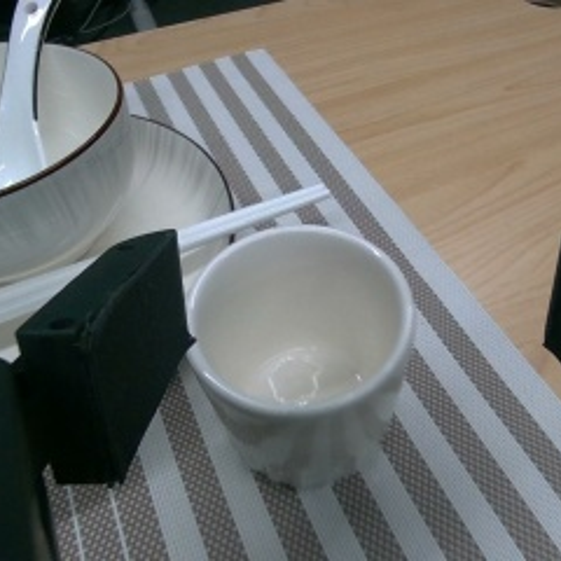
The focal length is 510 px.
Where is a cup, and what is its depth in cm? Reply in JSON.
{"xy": [300, 298], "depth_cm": 18.0}
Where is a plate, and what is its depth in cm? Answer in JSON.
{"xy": [181, 195], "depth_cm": 24.6}
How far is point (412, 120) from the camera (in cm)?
31.0
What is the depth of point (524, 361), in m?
0.206
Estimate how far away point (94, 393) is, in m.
0.070
